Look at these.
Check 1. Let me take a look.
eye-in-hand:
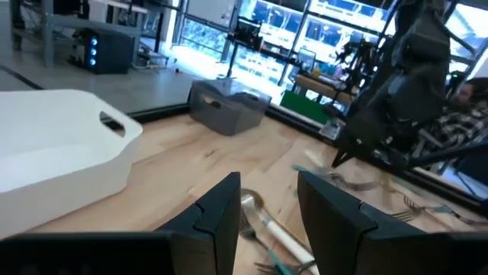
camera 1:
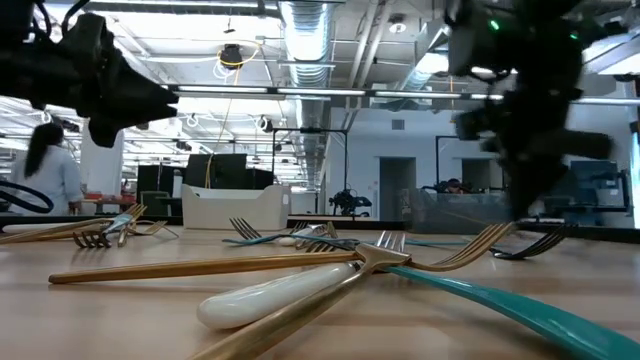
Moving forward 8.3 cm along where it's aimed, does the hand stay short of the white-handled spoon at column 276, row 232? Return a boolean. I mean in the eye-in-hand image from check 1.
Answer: True
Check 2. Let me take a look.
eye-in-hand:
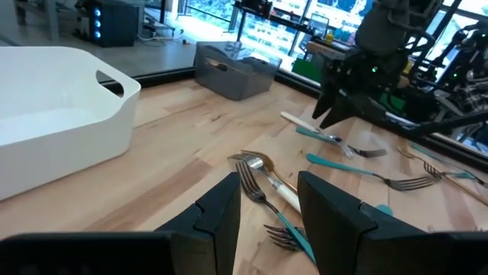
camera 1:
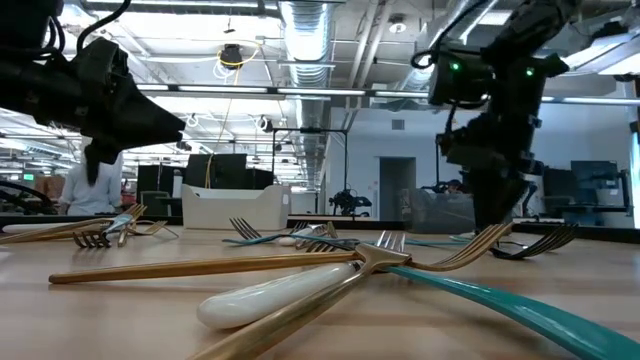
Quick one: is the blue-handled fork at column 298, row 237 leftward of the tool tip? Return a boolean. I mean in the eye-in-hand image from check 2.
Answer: False
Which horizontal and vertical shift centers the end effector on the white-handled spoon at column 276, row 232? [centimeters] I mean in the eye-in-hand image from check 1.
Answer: Right by 2.9 cm and down by 17.0 cm
